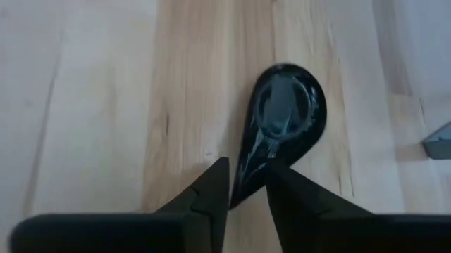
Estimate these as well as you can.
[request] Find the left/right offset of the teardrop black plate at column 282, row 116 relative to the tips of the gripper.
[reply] 20 mm to the right or so.
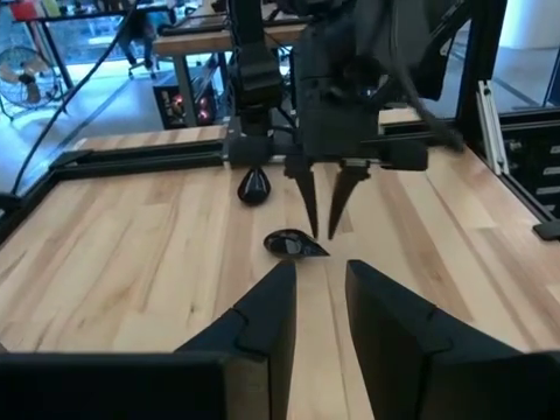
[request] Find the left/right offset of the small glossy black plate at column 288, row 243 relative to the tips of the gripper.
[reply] 11 mm to the left or so.
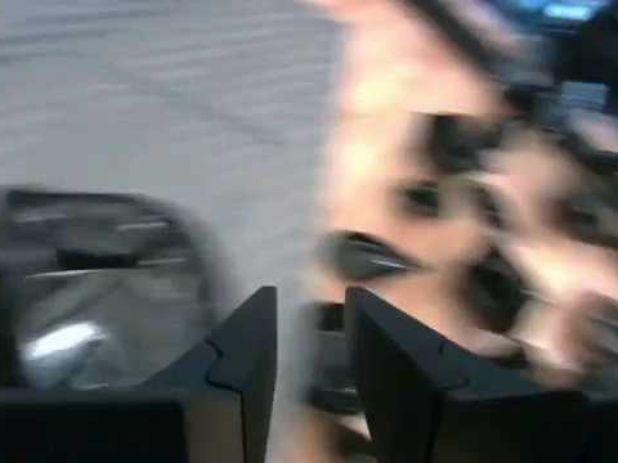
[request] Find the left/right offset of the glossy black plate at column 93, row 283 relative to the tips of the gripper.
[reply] 139 mm to the left or so.
